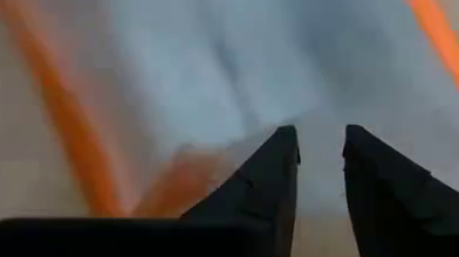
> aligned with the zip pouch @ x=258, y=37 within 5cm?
Yes.
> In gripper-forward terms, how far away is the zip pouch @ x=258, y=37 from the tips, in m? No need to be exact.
0.12m.
